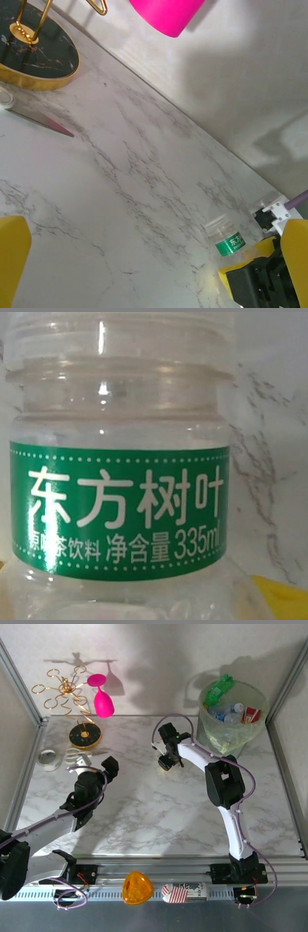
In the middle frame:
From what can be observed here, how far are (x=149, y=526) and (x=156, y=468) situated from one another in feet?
0.036

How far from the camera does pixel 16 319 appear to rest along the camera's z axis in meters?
0.079

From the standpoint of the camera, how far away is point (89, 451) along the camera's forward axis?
0.070 metres

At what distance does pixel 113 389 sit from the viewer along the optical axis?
2.93 inches

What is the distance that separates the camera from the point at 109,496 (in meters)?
0.070

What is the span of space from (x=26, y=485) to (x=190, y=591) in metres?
0.038

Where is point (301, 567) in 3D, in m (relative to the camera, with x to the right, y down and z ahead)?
(0.046, 0.032, 0.125)

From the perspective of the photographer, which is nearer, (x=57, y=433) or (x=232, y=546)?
(x=57, y=433)

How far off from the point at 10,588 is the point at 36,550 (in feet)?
0.038

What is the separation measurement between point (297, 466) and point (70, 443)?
0.247 feet

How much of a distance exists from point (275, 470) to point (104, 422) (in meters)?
0.064

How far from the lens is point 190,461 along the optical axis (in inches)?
2.93

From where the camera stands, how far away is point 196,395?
0.083 meters

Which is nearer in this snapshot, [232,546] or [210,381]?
[210,381]

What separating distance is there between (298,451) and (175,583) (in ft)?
0.204

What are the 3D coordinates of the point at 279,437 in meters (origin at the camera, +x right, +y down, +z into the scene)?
(0.036, -0.008, 0.115)

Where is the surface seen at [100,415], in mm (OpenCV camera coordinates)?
(-11, -10, 74)

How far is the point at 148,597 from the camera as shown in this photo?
2.90 inches

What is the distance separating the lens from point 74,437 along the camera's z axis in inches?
2.76

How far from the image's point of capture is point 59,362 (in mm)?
74
